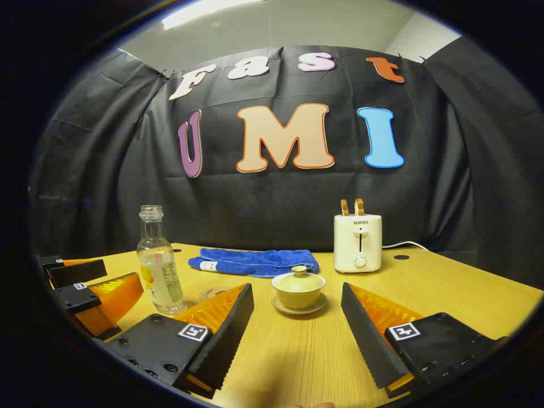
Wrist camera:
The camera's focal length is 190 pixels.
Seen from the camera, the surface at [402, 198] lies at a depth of 0.575 m.
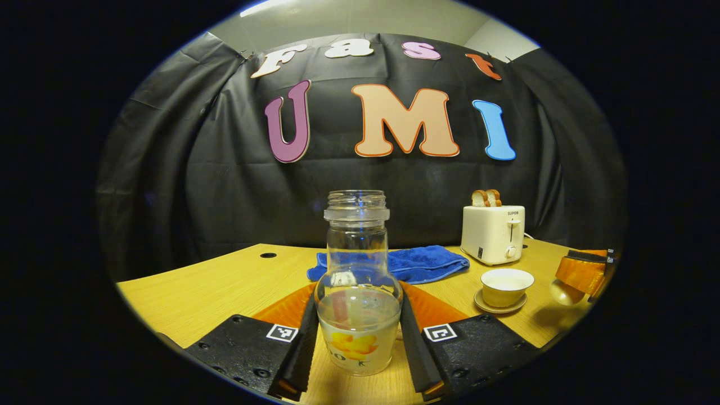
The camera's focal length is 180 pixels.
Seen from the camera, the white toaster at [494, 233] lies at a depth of 0.318 m.
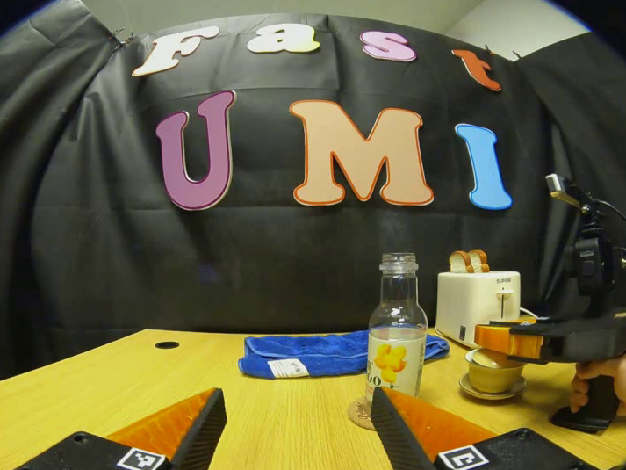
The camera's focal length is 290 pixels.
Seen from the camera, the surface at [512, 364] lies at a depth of 0.236 m.
